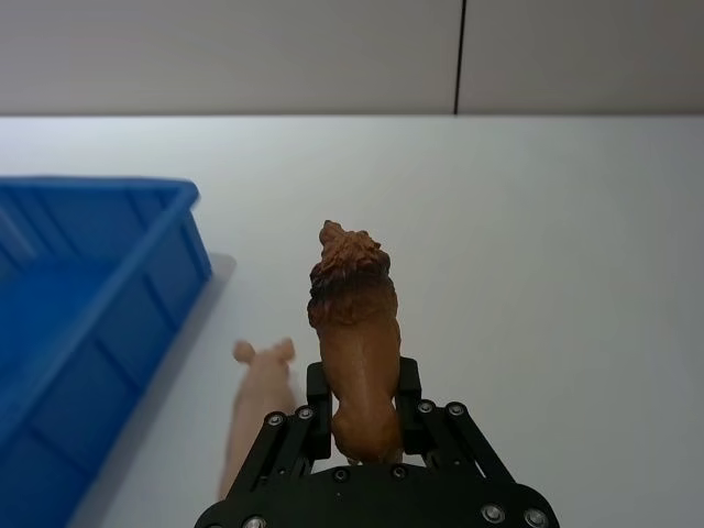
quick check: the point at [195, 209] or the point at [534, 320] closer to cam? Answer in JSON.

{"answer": "point at [534, 320]"}

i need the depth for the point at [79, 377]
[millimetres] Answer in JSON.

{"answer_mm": 200}

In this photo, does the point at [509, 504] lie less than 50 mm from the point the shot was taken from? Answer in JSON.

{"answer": false}

